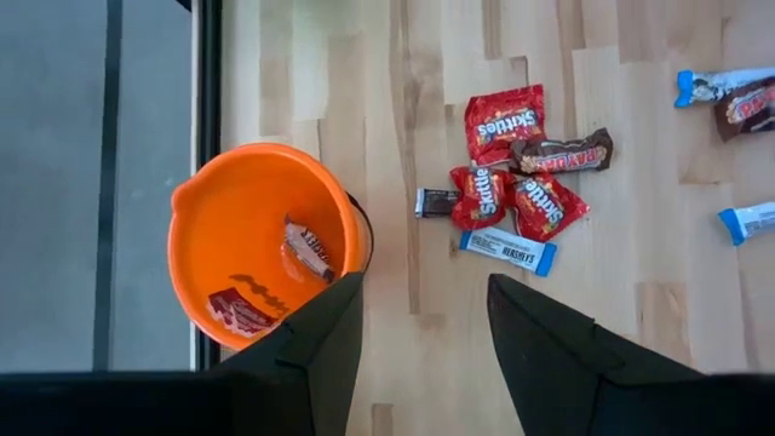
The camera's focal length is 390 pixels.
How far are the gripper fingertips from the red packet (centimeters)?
About 29.3 cm

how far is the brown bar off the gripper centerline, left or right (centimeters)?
9.9 cm left

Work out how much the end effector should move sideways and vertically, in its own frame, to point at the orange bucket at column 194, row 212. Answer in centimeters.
18.3 cm left, 5.3 cm down

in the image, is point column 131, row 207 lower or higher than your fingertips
Higher

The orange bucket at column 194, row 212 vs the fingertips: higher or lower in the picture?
Higher

